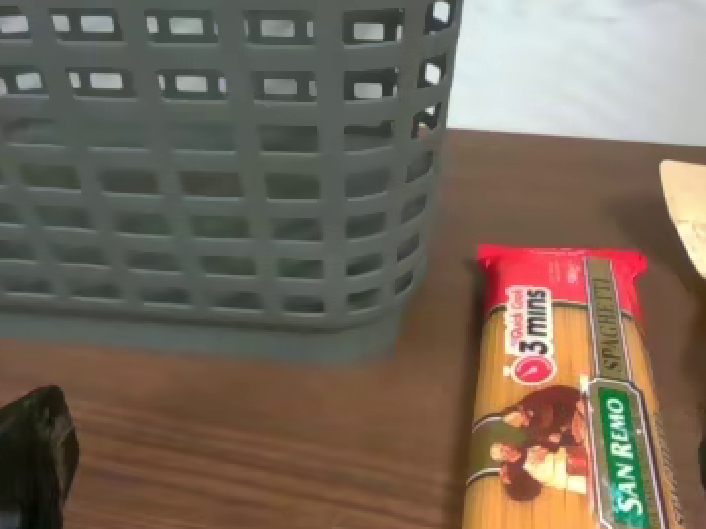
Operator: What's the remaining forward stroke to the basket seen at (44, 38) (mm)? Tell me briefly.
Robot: 167 mm or so.
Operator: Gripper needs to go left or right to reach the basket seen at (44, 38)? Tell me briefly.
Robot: That's left.
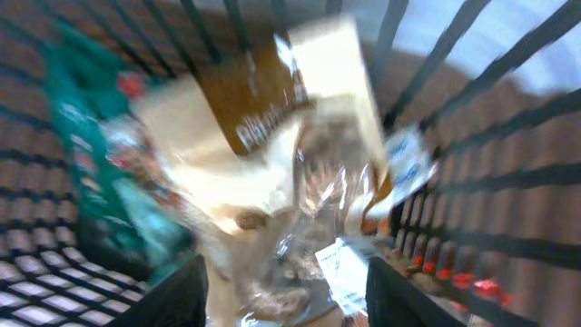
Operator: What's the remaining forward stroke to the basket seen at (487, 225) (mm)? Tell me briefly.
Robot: 71 mm or so.
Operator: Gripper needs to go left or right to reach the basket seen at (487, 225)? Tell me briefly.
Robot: That's right.
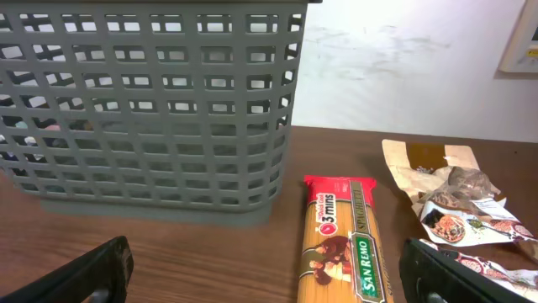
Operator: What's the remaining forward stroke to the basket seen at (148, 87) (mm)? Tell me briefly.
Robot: 180 mm or so.
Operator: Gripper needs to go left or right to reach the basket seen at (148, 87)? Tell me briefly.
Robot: That's left.
